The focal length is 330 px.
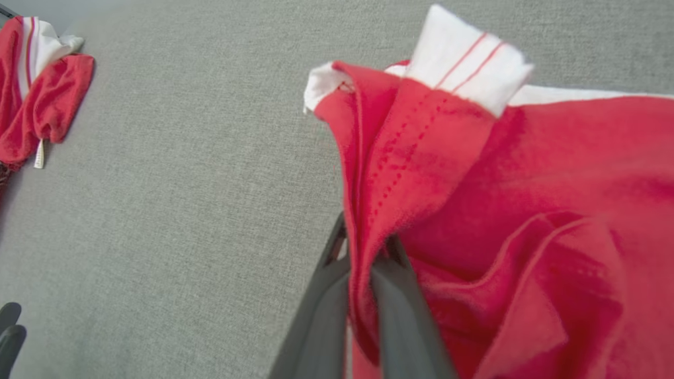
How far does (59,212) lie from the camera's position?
0.298 meters

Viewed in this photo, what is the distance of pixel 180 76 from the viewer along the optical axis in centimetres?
28.4

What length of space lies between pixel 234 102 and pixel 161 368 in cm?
18.6

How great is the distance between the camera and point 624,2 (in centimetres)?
16.6

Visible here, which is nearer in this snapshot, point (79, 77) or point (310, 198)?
point (310, 198)

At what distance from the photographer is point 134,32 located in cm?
35.2

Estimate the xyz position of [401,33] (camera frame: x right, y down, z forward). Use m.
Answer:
(0.042, -0.102, 0.210)

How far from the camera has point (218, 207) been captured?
22.0 centimetres

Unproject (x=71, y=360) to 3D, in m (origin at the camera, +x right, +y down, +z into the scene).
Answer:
(-0.200, 0.129, 0.243)

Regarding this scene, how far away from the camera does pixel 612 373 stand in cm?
11.3

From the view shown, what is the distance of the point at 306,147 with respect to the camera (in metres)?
0.207

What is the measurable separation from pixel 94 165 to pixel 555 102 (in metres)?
0.355

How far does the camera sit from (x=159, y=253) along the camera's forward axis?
0.756ft

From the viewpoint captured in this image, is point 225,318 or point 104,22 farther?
point 104,22

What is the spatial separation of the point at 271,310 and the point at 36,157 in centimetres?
33.7

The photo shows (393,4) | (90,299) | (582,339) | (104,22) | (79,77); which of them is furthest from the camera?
(104,22)

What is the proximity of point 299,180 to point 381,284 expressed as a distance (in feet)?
0.437

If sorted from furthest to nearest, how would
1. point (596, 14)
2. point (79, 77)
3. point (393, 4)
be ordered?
point (79, 77)
point (393, 4)
point (596, 14)

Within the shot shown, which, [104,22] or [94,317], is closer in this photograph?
[94,317]

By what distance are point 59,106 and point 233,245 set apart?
291 mm

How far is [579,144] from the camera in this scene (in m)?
0.137

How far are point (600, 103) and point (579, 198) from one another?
0.047 meters

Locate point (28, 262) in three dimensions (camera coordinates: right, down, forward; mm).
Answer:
(-284, 68, 299)
